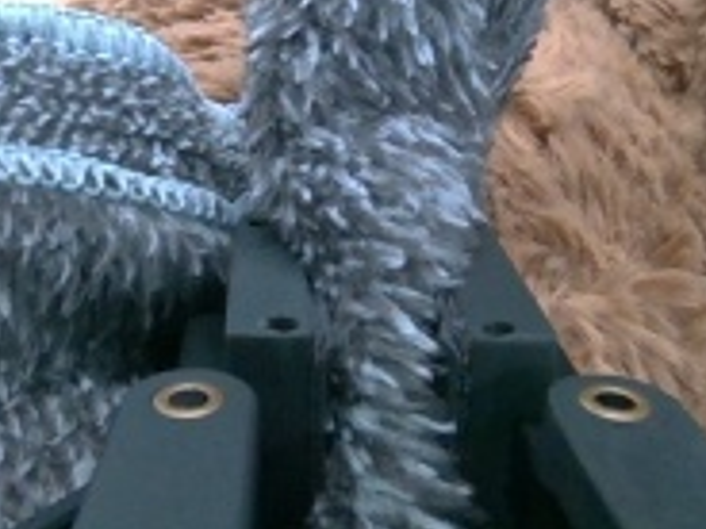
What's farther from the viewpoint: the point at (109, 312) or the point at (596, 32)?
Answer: The point at (596, 32).
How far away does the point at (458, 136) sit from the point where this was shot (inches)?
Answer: 4.0 inches.
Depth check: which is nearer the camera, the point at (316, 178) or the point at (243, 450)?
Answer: The point at (243, 450), it seems.
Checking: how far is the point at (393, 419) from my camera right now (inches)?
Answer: 3.4 inches, roughly.
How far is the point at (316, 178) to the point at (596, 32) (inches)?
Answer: I get 4.2 inches.
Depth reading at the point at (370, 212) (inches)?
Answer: Roughly 3.7 inches.
